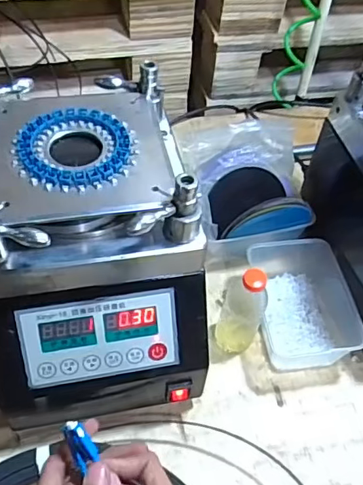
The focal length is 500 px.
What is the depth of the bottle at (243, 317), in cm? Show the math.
Edge pixels: (253, 267), (230, 356)
Real size ~ 11.2 cm
Apparent size = sqrt((253 - 230)**2 + (356 - 267)**2) = 92 px
Depth = focal length * real size / apparent size = 500 * 11.2 / 92 = 60.9 cm
